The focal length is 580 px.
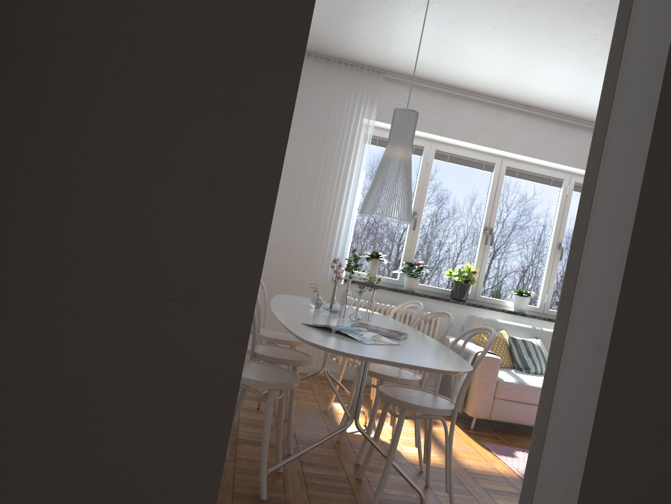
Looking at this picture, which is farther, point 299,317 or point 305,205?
point 305,205

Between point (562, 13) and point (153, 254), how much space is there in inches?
149

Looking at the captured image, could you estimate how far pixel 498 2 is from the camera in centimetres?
371

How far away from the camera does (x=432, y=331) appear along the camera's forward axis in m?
5.48

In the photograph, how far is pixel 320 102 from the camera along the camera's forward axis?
17.5 feet

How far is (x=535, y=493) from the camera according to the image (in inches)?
33.5

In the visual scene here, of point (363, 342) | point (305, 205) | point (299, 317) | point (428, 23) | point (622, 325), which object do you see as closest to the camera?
point (622, 325)

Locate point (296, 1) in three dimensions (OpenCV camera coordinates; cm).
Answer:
(-5, -30, 67)

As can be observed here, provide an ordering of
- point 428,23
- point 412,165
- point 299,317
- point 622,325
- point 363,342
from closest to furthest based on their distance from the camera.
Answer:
1. point 622,325
2. point 363,342
3. point 299,317
4. point 428,23
5. point 412,165

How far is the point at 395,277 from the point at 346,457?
2704 mm

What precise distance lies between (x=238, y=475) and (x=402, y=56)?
367 cm

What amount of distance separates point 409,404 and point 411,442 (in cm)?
131

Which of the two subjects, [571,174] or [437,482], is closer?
[437,482]

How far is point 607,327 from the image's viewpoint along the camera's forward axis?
0.76 meters

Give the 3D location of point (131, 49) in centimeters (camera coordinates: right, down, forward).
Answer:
(-23, -24, 65)

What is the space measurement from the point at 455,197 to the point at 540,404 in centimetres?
516

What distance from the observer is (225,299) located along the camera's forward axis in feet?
2.22

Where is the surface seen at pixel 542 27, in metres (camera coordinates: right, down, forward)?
(1.40, -1.58, 3.92)

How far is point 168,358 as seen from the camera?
2.20ft

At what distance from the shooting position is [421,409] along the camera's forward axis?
2702 mm

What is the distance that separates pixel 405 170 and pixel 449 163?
295 cm

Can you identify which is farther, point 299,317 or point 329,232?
point 329,232

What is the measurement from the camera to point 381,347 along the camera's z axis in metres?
2.52
